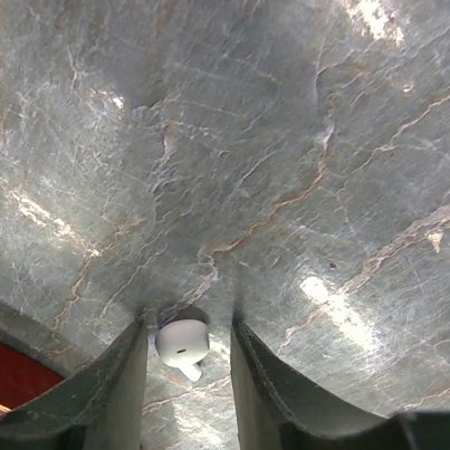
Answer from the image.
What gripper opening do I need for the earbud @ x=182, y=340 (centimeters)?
1.8 centimeters
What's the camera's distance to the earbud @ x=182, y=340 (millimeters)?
141 millimeters
